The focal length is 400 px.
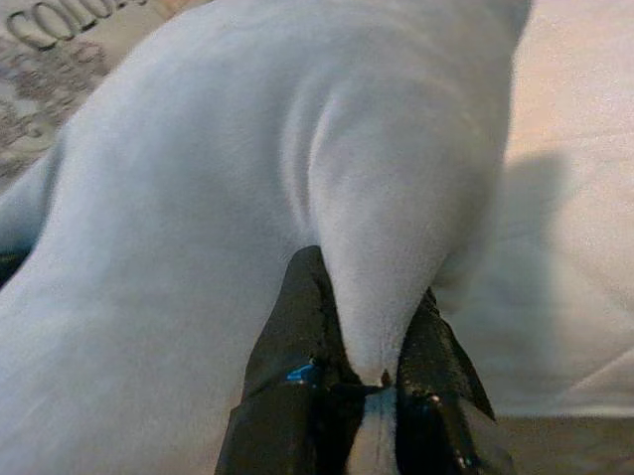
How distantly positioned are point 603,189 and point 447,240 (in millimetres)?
292

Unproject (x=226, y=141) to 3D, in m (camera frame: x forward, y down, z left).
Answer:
(0.107, -0.025, 0.024)

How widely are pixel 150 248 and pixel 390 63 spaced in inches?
2.99

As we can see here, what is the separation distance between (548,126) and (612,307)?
0.177 meters

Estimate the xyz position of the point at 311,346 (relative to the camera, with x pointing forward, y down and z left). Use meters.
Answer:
(0.060, 0.016, 0.001)

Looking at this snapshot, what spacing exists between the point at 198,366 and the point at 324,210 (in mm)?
45

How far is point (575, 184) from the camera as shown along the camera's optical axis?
0.308 metres

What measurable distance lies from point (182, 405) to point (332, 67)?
0.086 meters

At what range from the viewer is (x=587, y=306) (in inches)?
10.36

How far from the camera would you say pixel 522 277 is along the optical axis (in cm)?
28.7

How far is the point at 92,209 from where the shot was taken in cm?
11.0

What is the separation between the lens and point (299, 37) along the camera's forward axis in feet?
0.353

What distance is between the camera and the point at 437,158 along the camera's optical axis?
0.262ft

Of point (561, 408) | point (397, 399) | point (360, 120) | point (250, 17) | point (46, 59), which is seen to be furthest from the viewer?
point (46, 59)

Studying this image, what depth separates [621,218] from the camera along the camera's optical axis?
10.87 inches

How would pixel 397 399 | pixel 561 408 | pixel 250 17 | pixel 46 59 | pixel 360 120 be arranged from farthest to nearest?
pixel 46 59 → pixel 561 408 → pixel 250 17 → pixel 360 120 → pixel 397 399

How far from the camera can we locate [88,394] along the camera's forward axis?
88mm

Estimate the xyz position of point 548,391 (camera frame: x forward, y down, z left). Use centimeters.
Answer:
(27.0, 10.3, -15.5)

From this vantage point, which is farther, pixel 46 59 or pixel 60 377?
pixel 46 59

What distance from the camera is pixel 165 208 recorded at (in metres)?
0.106

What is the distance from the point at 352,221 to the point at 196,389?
0.165ft

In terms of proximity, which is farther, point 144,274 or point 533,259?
point 533,259

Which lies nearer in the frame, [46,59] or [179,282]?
[179,282]
